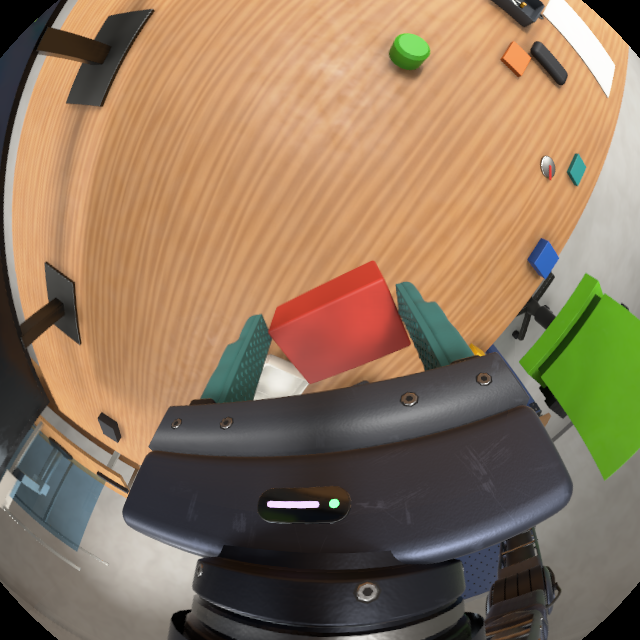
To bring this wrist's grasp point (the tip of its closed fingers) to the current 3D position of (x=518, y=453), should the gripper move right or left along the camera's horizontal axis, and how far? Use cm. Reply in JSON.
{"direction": "right", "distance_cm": 3.3}

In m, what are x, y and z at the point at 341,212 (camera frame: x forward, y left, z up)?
(0.395, -0.036, 0.182)

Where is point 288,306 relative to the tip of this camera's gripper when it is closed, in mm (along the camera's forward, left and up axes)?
(20, 28, 5)

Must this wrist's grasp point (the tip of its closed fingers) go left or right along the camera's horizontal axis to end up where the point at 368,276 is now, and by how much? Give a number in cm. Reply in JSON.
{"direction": "right", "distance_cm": 2.3}

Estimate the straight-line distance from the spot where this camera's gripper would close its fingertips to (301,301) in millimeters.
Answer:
25

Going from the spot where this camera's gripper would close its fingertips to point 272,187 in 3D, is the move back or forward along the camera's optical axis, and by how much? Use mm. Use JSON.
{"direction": "forward", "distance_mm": 222}

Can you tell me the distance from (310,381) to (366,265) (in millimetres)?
91

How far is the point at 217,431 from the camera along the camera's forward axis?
6.2cm

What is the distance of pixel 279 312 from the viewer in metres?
0.172

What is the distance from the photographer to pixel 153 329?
0.536m

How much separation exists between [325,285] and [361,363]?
5.9 centimetres

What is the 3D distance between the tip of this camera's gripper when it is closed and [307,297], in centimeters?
2.3

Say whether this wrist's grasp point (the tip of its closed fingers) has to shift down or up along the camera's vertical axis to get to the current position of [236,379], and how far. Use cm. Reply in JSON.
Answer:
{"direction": "down", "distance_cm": 3.2}

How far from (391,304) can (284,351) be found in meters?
0.076

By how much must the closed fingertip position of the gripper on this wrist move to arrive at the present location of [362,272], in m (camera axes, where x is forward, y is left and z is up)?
(0.002, -0.021, 0.025)

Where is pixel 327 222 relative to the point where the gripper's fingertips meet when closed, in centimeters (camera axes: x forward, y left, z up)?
(25.3, -0.7, 16.3)

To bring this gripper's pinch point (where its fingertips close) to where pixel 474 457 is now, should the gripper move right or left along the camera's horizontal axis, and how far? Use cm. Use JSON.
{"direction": "right", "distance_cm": 2.4}

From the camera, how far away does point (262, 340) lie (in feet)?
0.473

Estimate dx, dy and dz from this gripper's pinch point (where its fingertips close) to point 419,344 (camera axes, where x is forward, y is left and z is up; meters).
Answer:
(-0.048, -0.038, -0.016)

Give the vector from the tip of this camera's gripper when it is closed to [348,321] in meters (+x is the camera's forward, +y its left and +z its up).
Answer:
(-0.002, -0.011, -0.006)
